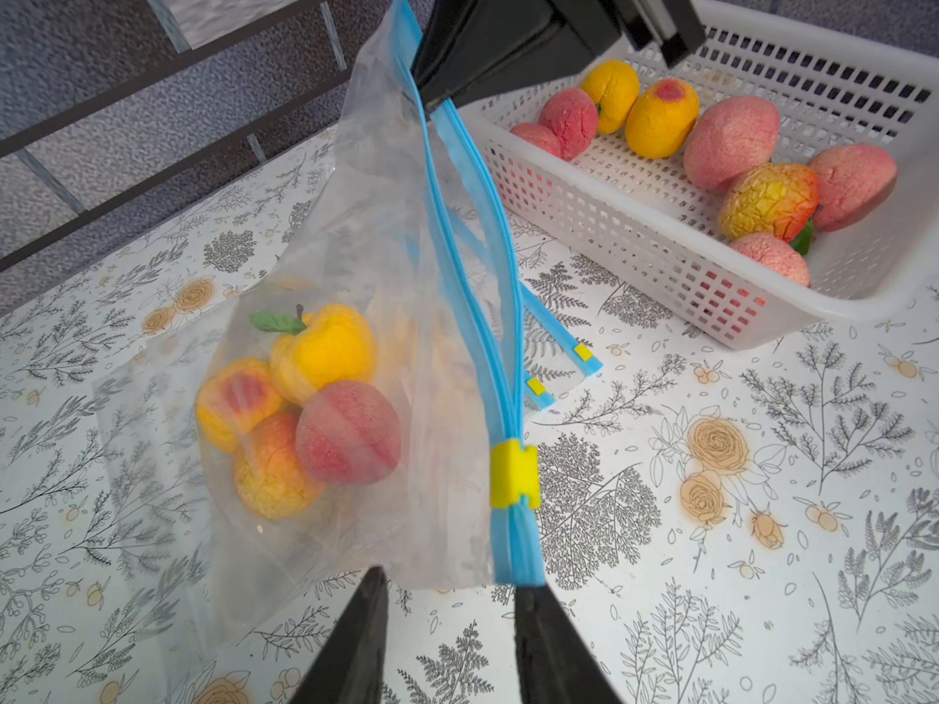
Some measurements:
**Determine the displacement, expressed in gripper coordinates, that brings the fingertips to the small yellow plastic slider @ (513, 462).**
Right 1.6 cm / up 2.2 cm / forward 1.4 cm.

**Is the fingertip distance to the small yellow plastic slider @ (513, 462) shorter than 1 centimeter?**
No.

